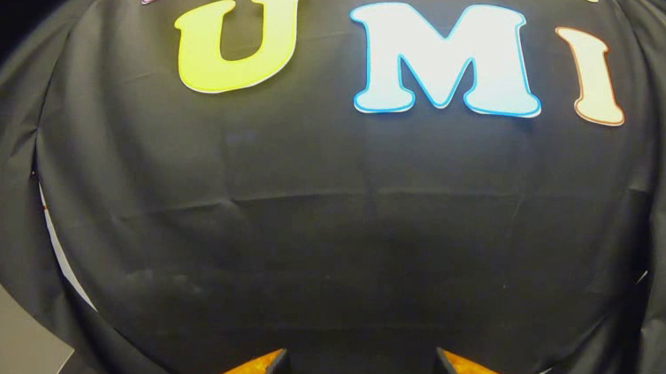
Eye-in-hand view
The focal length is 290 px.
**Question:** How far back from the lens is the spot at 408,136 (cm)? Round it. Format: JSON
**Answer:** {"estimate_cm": 49}

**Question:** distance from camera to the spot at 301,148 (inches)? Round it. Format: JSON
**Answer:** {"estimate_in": 21}

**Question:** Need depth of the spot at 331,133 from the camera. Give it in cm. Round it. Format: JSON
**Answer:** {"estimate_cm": 52}

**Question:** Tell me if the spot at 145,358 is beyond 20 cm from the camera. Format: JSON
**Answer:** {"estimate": true}

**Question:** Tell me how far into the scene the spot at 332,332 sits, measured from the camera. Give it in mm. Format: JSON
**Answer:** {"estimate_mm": 605}

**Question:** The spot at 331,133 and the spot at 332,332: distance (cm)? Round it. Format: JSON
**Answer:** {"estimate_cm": 52}

